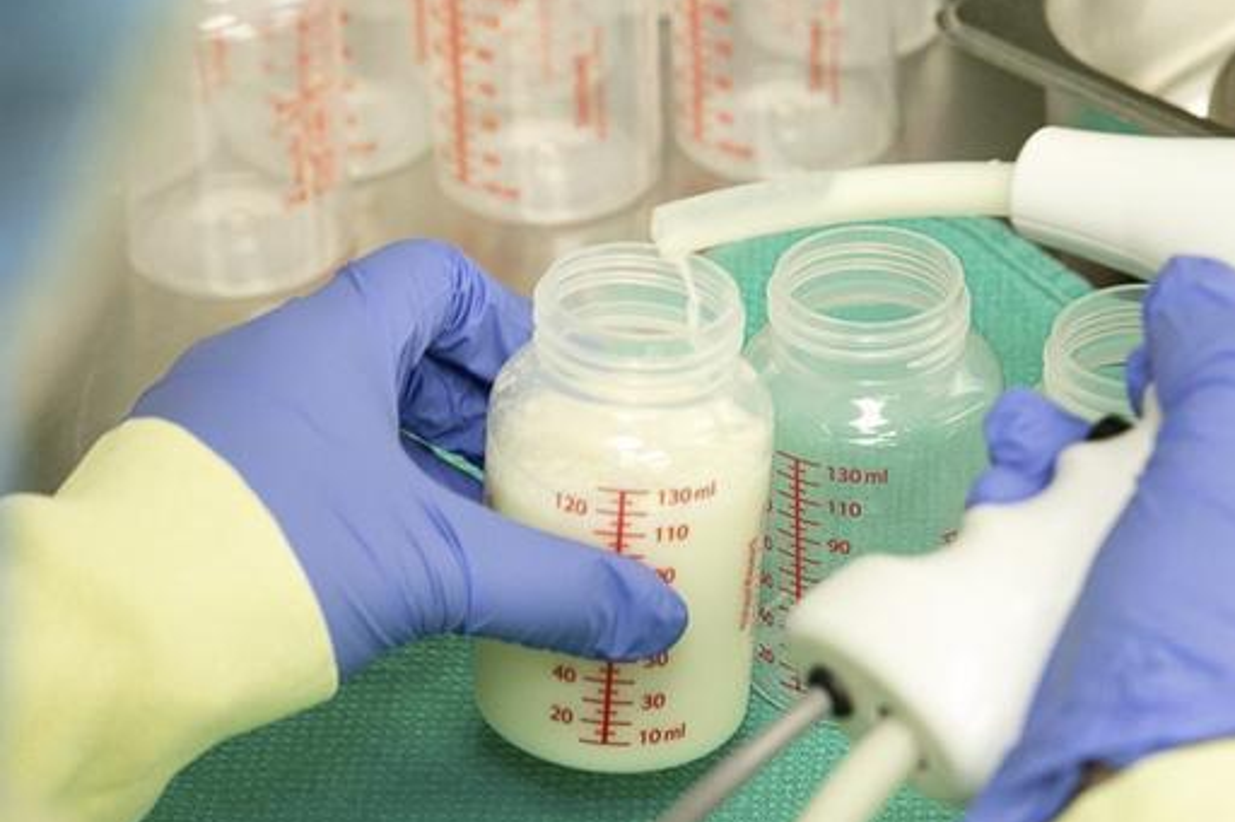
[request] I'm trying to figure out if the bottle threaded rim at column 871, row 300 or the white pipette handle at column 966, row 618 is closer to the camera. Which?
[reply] white pipette handle
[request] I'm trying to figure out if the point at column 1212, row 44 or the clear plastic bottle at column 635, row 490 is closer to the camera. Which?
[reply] clear plastic bottle at column 635, row 490
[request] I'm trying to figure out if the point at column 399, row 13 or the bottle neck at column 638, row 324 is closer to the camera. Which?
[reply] bottle neck at column 638, row 324
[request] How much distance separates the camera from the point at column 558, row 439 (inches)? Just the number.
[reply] 30.1
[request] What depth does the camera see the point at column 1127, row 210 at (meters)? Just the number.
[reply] 0.771
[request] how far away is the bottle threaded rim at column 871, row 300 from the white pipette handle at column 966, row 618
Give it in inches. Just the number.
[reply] 7.5
